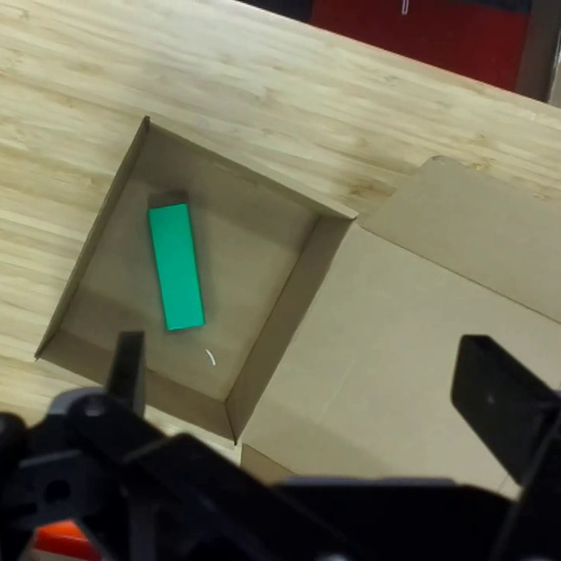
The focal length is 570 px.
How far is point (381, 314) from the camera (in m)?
0.360
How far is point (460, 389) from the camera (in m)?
0.159
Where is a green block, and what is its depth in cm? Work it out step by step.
Location: (167, 216)
Endpoints: (167, 205), (186, 328)
Span in pixels = √((186 − 167)² + (328 − 205)²) = 124 px
Actual span ≈ 9.0 cm
Depth = focal length × actual span ÷ span in pixels = 570 × 9.0 ÷ 124 = 41.4 cm
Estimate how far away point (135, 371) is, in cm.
13.3
